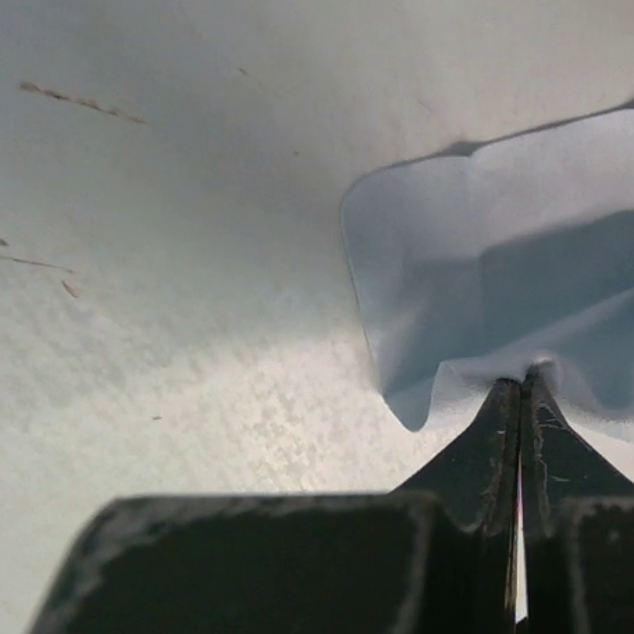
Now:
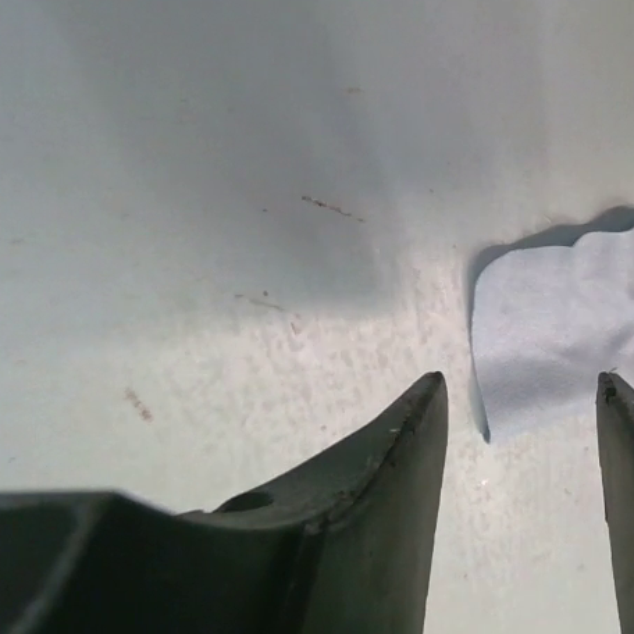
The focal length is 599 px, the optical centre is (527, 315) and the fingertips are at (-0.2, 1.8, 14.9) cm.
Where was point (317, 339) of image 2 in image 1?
[114, 302]
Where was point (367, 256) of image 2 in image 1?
[158, 176]
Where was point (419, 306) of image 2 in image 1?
[264, 244]
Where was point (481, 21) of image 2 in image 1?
out of view
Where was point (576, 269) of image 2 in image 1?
[475, 184]
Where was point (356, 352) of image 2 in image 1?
[180, 313]
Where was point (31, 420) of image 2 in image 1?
out of view
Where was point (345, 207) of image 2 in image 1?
[103, 101]
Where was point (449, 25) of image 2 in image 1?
out of view
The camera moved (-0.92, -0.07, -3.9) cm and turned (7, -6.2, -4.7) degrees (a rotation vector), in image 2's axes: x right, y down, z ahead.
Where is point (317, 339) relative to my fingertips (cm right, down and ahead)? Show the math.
Same point in image 1: (114, 302)
Lens distortion: small
Corrected for the turn = (114, 302) rotated by (-7, 6.2, 4.7) degrees = (202, 345)
Shift in x = 202 − 317 = -115 px
Pixels from centre = 202 − 527 = -325 px
Depth = (focal length × move right − pixels from centre × move ahead) ÷ shift = (599 × (-0.92) − (-325) × (-3.9)) ÷ (-115) = (-551.08 − 1267.5) ÷ (-115) = -1818.58 ÷ (-115) = 15.8 cm
Right of the camera = (x − centre x) × depth ÷ focal length = (317 − 527) × 15.8 ÷ 599 = -5.5 cm
Down from the camera = (y − centre y) × depth ÷ focal length = (339 − 315) × 15.8 ÷ 599 = 0.6 cm
From the fingertips = (right, down, depth) − fingertips = (-5.5, 0.6, 15.8) − (-0.2, 1.8, 14.9) = (-5.3, -1.2, 0.9) cm
Between the fingers? no
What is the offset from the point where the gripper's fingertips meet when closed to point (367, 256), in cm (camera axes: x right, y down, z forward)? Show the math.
Same point in image 1: (158, 176)
Lens distortion: small
Corrected for the turn = (158, 176) rotated by (-7, 6.2, 4.7) degrees = (258, 232)
Shift in x = 258 − 367 = -109 px
Pixels from centre = 258 − 527 = -269 px
Depth = (focal length × move right − pixels from centre × move ahead) ÷ shift = (599 × (-0.92) − (-269) × (-3.9)) ÷ (-109) = (-551.08 − 1049.1) ÷ (-109) = -1600.18 ÷ (-109) = 14.7 cm
Right of the camera = (x − centre x) × depth ÷ focal length = (367 − 527) × 14.7 ÷ 599 = -3.9 cm
Down from the camera = (y − centre y) × depth ÷ focal length = (256 − 315) × 14.7 ÷ 599 = -1.4 cm
From the fingertips = (right, down, depth) − fingertips = (-3.9, -1.4, 14.7) − (-0.2, 1.8, 14.9) = (-3.7, -3.2, -0.2) cm
Between the fingers? no
